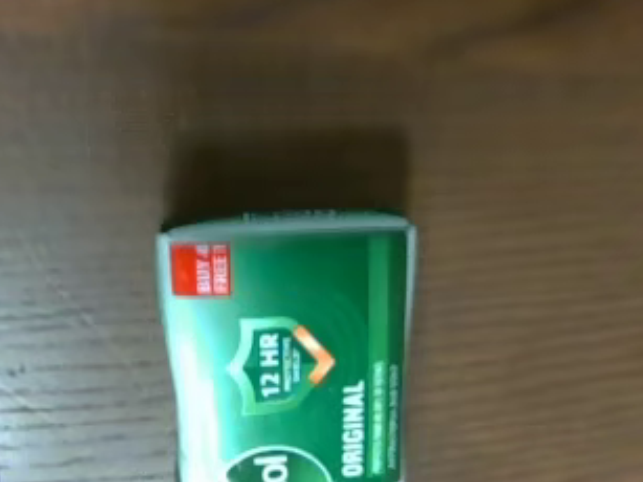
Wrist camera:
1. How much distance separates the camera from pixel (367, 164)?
Its depth is about 16.9 cm.
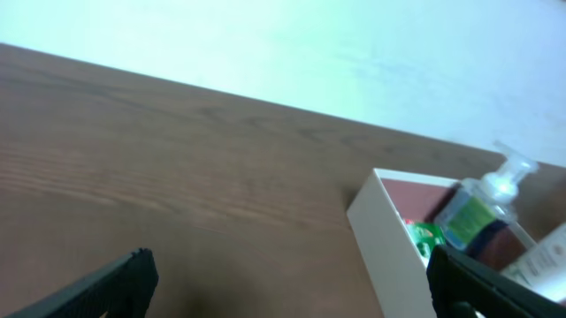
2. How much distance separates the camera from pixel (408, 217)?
Its depth is about 45.1 cm.
